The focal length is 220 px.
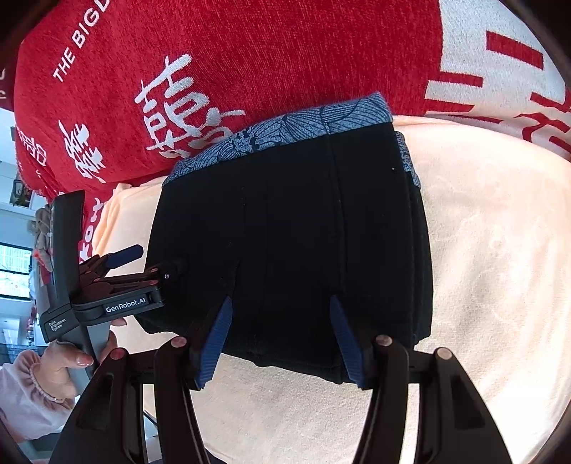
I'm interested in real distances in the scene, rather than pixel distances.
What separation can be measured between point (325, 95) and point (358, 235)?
127mm

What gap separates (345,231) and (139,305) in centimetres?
15.2

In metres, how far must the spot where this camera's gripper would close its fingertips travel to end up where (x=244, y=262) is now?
0.042

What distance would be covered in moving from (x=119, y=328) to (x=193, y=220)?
1.146ft

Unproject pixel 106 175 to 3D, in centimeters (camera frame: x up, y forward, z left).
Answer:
(14.4, 35.8, 38.0)

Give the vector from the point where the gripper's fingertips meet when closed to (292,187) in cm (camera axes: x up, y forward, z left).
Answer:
(7.2, 1.7, -0.7)

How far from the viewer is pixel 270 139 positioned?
0.160 metres

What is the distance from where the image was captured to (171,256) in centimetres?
19.8

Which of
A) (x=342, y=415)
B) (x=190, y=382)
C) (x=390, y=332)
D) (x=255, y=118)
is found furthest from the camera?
(x=255, y=118)

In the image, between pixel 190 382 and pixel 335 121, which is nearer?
pixel 190 382

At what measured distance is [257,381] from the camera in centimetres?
18.4

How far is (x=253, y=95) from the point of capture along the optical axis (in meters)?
0.170

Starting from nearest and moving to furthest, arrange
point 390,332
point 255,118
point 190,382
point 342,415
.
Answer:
point 190,382 → point 390,332 → point 342,415 → point 255,118

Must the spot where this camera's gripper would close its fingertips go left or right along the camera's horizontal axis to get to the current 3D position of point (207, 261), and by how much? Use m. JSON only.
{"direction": "left", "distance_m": 0.060}

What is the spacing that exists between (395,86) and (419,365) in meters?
0.194

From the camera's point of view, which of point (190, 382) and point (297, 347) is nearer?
point (190, 382)

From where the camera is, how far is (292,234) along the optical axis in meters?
0.140

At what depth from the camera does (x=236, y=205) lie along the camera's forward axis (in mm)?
171

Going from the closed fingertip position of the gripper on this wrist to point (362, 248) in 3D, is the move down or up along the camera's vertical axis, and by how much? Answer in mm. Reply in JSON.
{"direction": "up", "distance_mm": 32}

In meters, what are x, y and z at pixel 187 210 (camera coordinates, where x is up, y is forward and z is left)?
(0.030, 0.200, 0.090)

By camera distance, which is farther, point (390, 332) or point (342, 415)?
point (342, 415)

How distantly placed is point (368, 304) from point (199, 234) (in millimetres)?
146

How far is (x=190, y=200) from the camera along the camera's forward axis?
20.0cm

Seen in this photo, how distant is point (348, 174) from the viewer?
0.126m

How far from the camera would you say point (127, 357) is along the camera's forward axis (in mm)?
63

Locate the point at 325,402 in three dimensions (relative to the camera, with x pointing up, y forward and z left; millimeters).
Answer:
(-139, 150, -39)

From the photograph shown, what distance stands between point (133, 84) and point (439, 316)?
0.393 metres
